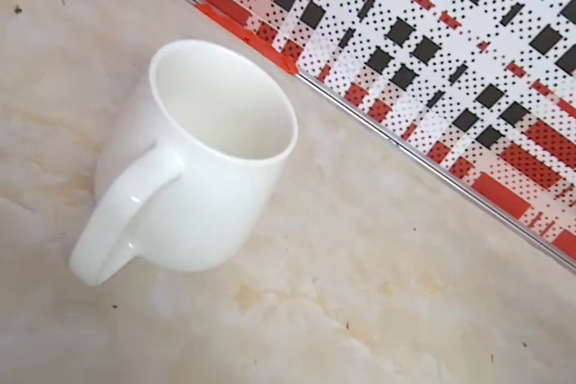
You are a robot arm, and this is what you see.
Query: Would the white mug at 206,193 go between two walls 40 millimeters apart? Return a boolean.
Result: False
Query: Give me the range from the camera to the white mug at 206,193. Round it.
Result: 0.24 meters.
